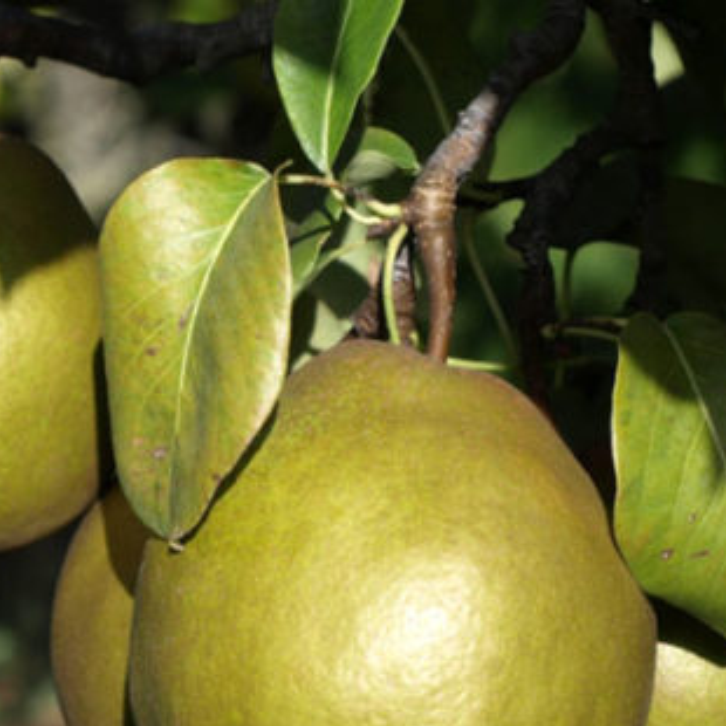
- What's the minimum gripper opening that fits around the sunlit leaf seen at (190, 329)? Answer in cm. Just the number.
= 2.8
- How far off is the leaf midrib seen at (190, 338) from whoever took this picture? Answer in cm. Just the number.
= 38.0
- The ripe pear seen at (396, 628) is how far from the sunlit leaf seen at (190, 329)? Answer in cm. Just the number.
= 5.8
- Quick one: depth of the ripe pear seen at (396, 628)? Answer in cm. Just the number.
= 36.4
